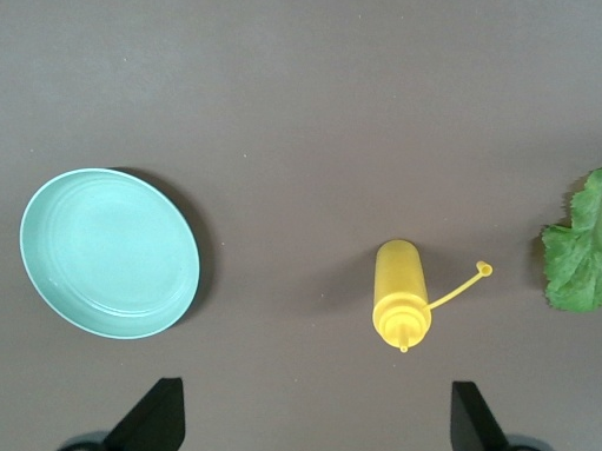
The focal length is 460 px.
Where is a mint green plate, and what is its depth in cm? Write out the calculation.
Position in the image: (108, 250)
Opposite edges: (42, 186), (176, 319)
Size in pixels = sqrt((176 - 42)^2 + (319 - 186)^2) = 189 px
True size ≈ 19.7 cm
Depth = focal length * true size / size in pixels = 460 * 19.7 / 189 = 47.9 cm
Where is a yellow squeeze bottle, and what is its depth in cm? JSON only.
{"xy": [402, 314], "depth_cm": 35.5}
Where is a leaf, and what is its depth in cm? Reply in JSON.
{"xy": [596, 258], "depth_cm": 48.0}
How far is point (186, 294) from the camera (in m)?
0.504
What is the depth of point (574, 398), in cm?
54.3
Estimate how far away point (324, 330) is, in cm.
53.3
